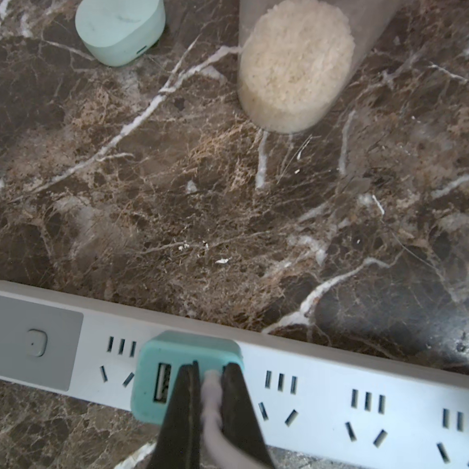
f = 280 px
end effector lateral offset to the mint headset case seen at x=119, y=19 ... 5.5 cm left
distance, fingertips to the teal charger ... 1.6 cm
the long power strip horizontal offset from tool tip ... 5.7 cm right
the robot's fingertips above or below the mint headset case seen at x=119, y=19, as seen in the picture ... below
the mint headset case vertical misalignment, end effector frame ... 11.5 cm up
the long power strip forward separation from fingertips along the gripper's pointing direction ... 2.9 cm
